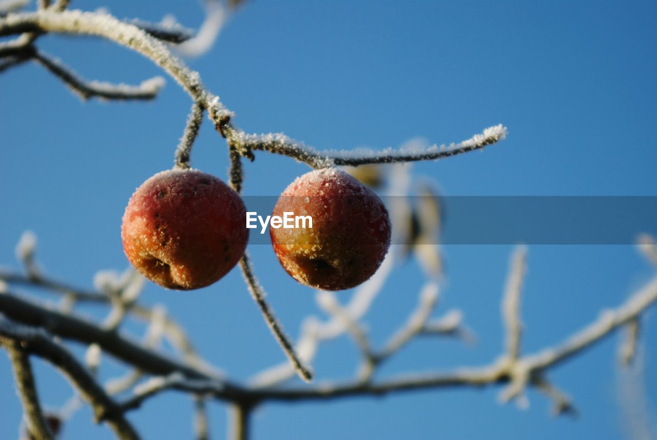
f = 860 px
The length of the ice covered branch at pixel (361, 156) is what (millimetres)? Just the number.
94
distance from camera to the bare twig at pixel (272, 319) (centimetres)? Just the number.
33.6
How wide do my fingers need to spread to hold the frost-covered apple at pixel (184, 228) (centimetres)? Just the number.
4.7
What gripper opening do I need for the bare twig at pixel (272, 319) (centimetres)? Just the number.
0.4
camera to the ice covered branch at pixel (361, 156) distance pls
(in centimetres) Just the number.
31.2
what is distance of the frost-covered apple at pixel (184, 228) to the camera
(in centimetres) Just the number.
31.9
